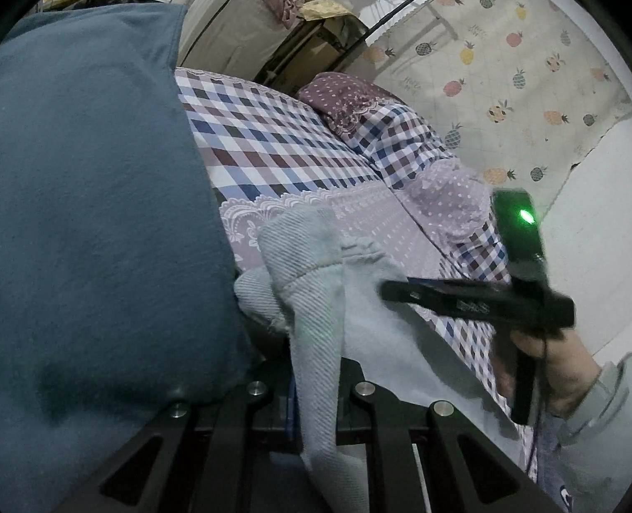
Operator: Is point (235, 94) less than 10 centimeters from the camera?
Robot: no
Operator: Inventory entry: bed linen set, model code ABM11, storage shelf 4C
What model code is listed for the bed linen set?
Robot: ABM11
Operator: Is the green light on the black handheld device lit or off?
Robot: The green light is lit.
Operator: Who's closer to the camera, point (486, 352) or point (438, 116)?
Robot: Point (486, 352), it seems.
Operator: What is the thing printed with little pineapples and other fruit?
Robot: It is a pale fabric sheet or curtain hanging by the bed.
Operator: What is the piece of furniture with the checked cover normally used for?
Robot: Sleeping or resting
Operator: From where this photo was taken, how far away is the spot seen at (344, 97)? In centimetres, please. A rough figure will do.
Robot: That's 61 centimeters.
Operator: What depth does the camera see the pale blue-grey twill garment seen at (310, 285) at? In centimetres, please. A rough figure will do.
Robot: Approximately 9 centimeters.
